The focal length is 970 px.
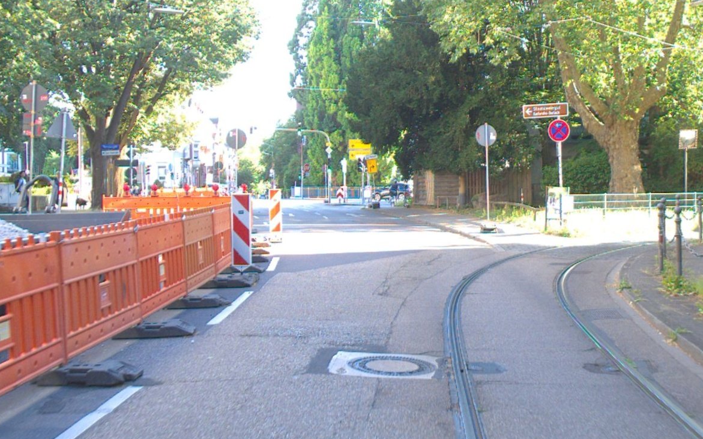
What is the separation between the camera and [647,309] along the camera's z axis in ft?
36.4

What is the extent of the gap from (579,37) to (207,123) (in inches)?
1497

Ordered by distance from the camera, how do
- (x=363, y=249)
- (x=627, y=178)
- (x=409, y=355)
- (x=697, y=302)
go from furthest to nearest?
(x=627, y=178), (x=363, y=249), (x=697, y=302), (x=409, y=355)

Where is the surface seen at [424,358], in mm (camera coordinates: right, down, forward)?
(669, 1199, 8817)

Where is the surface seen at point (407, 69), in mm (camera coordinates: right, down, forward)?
(2603, -6615, 44542)

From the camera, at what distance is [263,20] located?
48.3 m

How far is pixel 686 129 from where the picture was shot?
1530 inches

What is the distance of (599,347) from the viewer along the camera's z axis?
9315 mm

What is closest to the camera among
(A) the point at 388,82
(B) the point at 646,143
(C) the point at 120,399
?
(C) the point at 120,399

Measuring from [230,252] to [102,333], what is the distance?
763 cm

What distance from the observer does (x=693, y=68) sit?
3620 cm

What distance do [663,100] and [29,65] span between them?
26.0 m

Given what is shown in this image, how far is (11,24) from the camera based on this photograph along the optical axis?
124 feet

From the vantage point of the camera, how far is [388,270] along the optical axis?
17.1m

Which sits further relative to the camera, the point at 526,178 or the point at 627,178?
the point at 526,178

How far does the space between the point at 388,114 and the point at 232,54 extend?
8571mm

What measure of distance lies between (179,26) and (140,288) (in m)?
39.3

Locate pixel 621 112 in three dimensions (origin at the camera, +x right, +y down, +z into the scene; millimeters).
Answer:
(10520, -3962, 37008)

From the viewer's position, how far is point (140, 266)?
32.6 ft

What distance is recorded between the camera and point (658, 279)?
1411 cm

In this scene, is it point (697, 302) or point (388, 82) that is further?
point (388, 82)

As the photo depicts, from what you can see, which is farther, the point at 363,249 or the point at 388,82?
the point at 388,82

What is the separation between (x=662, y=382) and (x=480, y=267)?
985 cm
